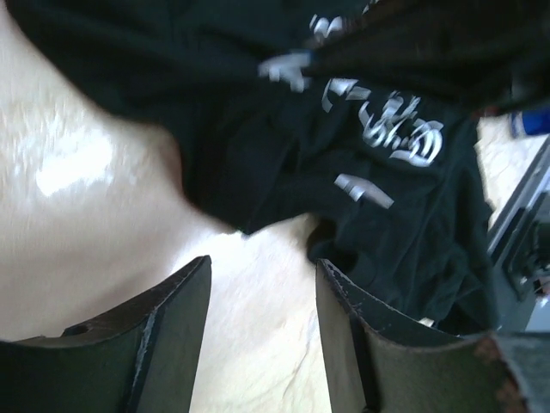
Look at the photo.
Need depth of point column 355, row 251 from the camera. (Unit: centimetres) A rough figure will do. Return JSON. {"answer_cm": 25}
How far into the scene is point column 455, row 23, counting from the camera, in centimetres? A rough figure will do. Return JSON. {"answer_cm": 11}
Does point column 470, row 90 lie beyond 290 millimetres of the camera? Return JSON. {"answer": false}
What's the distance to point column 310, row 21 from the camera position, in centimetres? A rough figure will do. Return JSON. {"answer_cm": 25}
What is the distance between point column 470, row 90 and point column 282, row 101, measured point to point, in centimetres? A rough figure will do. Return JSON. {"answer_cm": 11}
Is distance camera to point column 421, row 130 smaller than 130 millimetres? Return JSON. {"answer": false}
